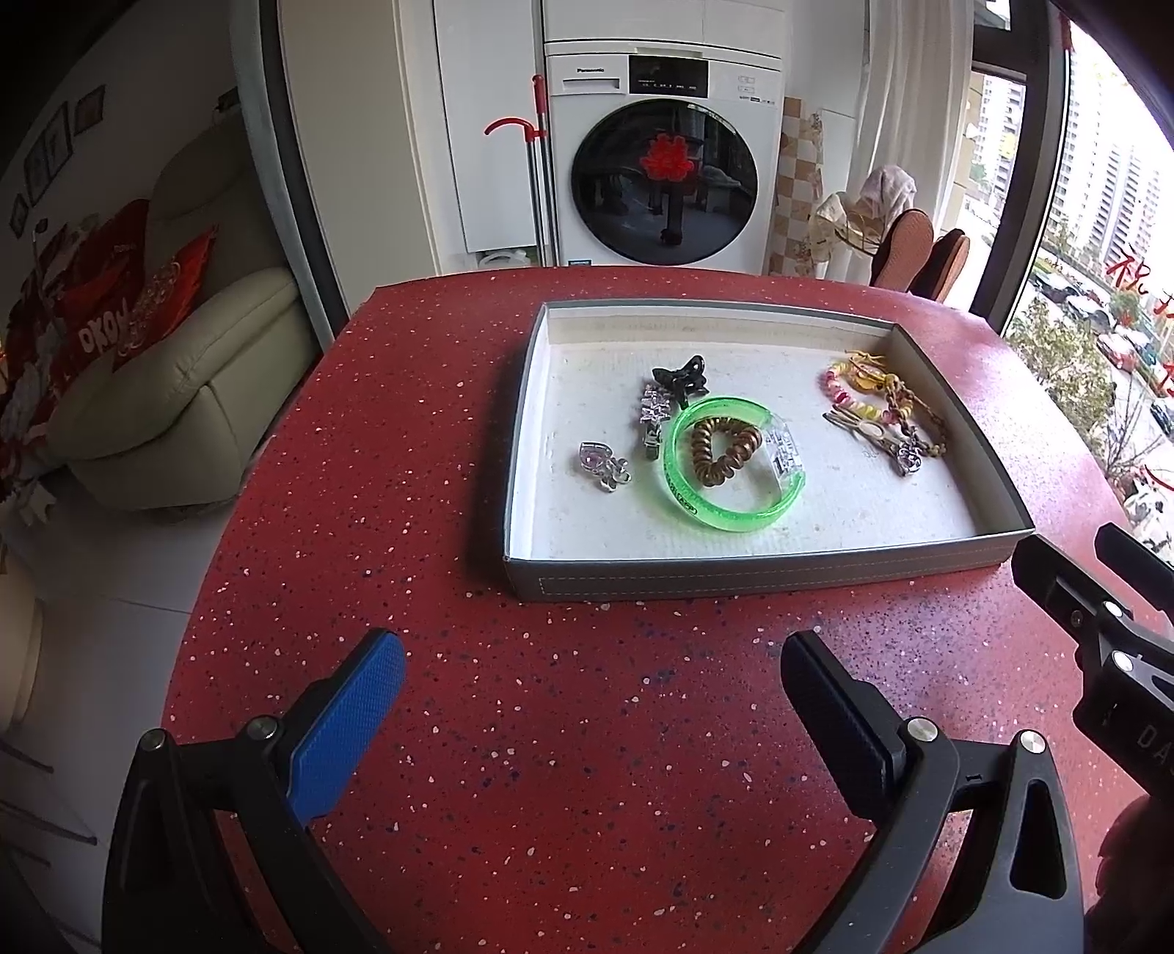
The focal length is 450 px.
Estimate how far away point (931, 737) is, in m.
0.055
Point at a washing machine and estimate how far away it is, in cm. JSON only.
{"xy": [662, 137], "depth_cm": 83.5}
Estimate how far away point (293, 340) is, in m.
0.906
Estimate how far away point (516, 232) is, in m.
1.076
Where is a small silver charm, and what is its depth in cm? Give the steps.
Location: (596, 459)
Edge pixels: (584, 442), (622, 484)
Apparent size = sqrt((622 - 584)**2 + (484 - 442)**2) = 57 px
Actual size ~ 3.1 cm
Distance = focal length * actual size / apparent size = 450 * 3.1 / 57 = 24.5 cm
